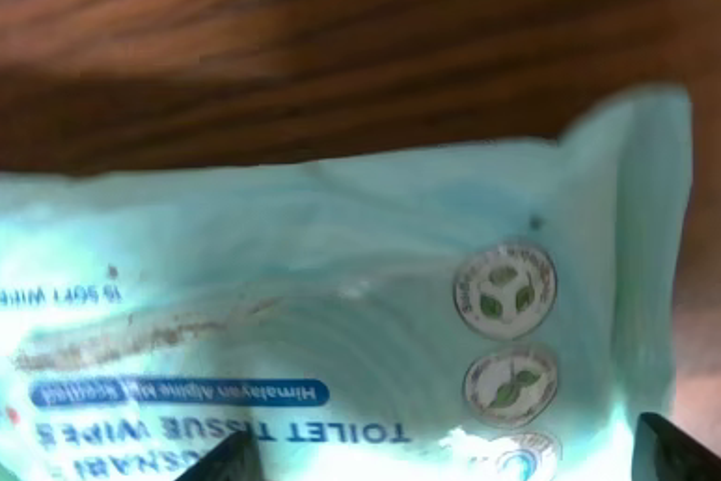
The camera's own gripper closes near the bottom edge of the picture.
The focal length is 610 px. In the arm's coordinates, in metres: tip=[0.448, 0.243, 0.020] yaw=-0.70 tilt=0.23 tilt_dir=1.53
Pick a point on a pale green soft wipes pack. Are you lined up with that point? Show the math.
Pale green soft wipes pack: at (390, 308)
Going straight down, the gripper lands at: (431, 475)
Error right in the picture ~ -0.006 m
Error up in the picture ~ 0.027 m
Picture right, in the arm's axes = (cos(yaw), sin(yaw)) = (cos(-0.70), sin(-0.70)) = (0.765, -0.644)
Picture up, in the arm's axes = (-sin(yaw), cos(yaw)) = (0.644, 0.765)
Move = error right * picture right + error up * picture up = -0.006 * (0.765, -0.644) + 0.027 * (0.644, 0.765) = (0.013, 0.025) m
Target = tip + move = (0.448, 0.243) + (0.013, 0.025) = (0.461, 0.268) m
Distance to move = sqrt(0.013**2 + 0.025**2) = 0.028 m
Lined up (within 0.02 m)? 0.028 >= 0.02, so no
